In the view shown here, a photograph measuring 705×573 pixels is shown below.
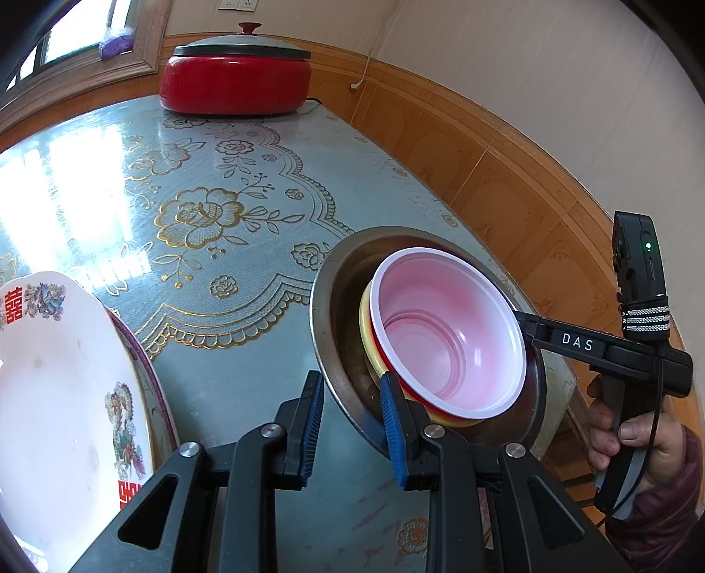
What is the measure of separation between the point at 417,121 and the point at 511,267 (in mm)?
857

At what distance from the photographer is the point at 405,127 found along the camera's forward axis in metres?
1.18

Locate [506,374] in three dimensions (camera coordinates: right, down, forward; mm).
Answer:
(103, 45, 152)

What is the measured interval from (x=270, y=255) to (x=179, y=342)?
0.10 m

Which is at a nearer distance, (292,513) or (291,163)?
(292,513)

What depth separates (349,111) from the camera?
54.83 inches

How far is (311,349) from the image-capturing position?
0.18 metres

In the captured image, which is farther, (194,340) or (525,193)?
(525,193)

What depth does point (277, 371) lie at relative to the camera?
0.16 metres

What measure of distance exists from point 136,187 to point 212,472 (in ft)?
1.01

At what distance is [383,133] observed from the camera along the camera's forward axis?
1.31 m

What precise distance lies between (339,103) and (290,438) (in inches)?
69.88

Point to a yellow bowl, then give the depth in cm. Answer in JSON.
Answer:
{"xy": [365, 340], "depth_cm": 13.4}

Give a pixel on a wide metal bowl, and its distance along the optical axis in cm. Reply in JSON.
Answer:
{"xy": [342, 309], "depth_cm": 15.3}

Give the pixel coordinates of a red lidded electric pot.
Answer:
(234, 84)

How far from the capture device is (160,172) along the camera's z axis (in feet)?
0.77

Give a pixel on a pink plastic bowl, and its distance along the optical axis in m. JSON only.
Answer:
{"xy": [445, 340], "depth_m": 0.185}

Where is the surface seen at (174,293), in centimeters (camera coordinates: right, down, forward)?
(-12.8, -1.0, 16.7)

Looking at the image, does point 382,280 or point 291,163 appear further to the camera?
point 291,163

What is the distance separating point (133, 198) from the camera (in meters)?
0.20

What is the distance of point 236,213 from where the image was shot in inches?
9.18
